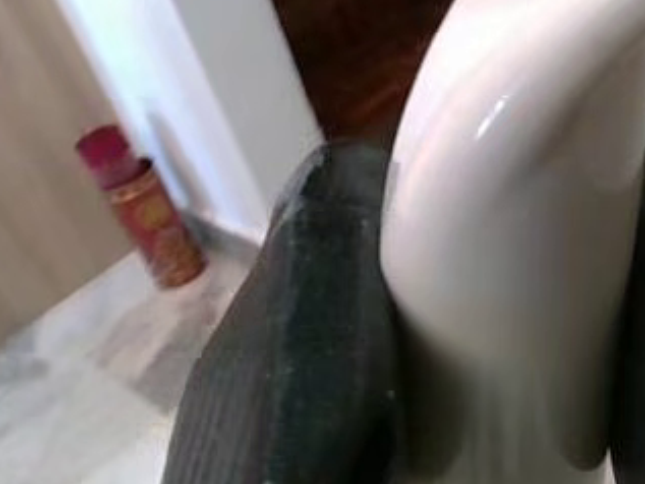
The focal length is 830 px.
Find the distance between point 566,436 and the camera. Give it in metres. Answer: 0.073 metres.
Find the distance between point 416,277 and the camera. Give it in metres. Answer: 0.064 metres.
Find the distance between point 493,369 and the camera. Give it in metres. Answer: 0.066 metres.
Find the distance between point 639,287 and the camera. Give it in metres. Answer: 0.065 metres.
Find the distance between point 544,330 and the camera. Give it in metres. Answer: 0.063 metres.
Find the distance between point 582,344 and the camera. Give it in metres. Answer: 0.065 metres.
